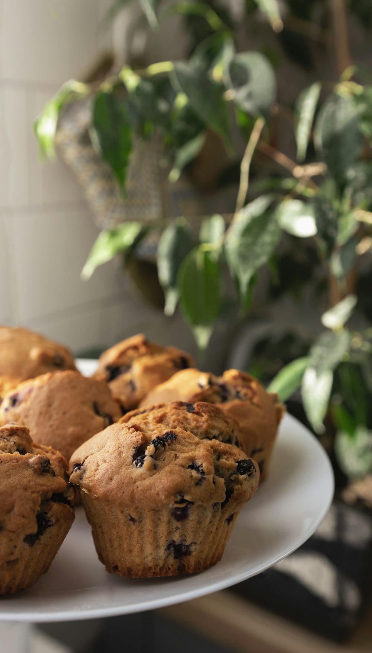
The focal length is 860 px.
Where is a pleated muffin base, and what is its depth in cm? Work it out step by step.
Location: (157, 538)
Opposite edges: (93, 535), (226, 541)
Size in the image = sqrt((226 - 93)^2 + (541 - 535)^2) = 133 px
Physical size: about 5.2 cm
Depth = focal length * physical size / size in the image = 860 * 5.2 / 133 = 33.6 cm
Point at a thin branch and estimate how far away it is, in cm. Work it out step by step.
Location: (247, 163)
Opposite edges: (236, 213), (260, 117)
Size in the image = sqrt((260 - 236)^2 + (213 - 117)^2) = 99 px
Physical size: about 6.4 cm
Depth = focal length * physical size / size in the image = 860 * 6.4 / 99 = 55.6 cm
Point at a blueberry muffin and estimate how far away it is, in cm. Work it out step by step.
Location: (161, 497)
Opposite edges: (71, 482), (247, 500)
Size in the image = sqrt((247 - 71)^2 + (500 - 482)^2) = 177 px
Physical size: about 7.0 cm
Depth = focal length * physical size / size in the image = 860 * 7.0 / 177 = 34.0 cm
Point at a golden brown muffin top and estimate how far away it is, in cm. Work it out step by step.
Location: (162, 470)
Opposite edges: (70, 461), (257, 476)
Size in the image = sqrt((257 - 70)^2 + (476 - 461)^2) = 188 px
Physical size: about 7.4 cm
Depth = focal length * physical size / size in the image = 860 * 7.4 / 188 = 33.9 cm
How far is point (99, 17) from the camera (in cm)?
76.4
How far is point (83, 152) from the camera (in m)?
0.71
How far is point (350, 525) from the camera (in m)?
0.65
